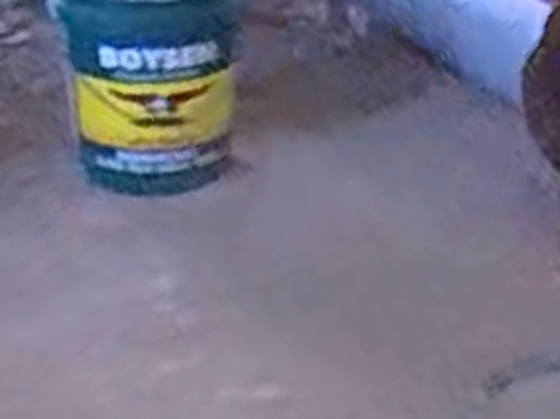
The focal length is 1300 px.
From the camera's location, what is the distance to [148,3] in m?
1.98

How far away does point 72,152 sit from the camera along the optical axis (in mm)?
2031

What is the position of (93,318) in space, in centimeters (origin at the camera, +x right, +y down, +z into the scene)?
(-23.7, 13.9, 164.8)

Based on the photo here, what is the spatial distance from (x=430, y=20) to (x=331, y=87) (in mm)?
763

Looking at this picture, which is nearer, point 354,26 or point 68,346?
point 68,346

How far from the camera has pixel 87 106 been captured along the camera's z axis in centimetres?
200.7

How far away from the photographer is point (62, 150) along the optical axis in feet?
6.72

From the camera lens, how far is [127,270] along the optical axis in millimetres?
1736

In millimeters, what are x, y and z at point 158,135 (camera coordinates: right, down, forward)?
(-186, -113, 1996)

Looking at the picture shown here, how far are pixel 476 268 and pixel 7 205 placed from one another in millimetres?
688

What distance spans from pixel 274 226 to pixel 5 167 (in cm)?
54.3

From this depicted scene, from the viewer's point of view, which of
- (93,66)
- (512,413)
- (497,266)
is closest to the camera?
(512,413)

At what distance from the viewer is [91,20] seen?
1961mm

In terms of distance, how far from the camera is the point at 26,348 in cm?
159.8

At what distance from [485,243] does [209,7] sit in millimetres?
576

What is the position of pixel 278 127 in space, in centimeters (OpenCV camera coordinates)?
(-0.2, -13.0, 206.7)

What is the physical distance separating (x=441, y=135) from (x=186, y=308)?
1.795 feet

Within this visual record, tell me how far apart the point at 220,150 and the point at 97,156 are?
0.19 m

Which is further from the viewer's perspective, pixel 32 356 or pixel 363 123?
pixel 363 123

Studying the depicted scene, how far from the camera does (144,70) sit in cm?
194.8

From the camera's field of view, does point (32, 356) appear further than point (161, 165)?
No

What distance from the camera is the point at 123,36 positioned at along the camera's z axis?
1954 mm

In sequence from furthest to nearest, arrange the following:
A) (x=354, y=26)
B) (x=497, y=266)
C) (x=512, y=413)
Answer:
(x=354, y=26) > (x=497, y=266) > (x=512, y=413)
